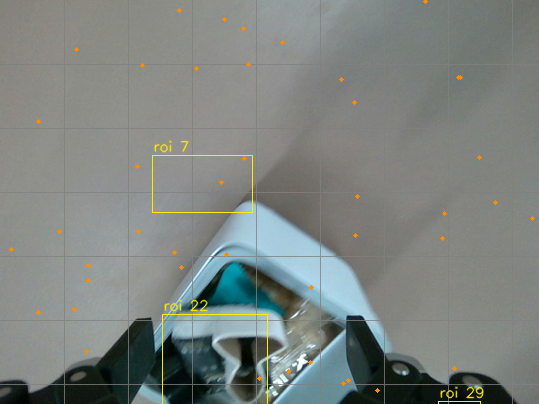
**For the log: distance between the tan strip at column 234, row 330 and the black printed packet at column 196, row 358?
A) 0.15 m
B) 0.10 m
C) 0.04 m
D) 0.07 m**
C)

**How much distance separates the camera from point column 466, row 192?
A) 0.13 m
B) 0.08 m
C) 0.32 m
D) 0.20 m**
C)

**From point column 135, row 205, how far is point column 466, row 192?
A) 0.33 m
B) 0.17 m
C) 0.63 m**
A)

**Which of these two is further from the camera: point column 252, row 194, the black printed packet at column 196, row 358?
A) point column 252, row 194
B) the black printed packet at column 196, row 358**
A)

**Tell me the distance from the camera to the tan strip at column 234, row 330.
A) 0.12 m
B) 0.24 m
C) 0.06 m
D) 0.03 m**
B)

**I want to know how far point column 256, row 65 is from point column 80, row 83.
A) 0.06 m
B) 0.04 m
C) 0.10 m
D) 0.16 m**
D)

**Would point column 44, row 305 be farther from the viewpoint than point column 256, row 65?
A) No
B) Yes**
B)

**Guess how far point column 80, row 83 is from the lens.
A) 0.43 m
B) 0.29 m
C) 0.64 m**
B)

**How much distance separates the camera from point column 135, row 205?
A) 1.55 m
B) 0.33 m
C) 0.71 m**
B)

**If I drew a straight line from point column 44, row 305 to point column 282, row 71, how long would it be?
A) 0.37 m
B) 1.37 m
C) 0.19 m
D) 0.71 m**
A)

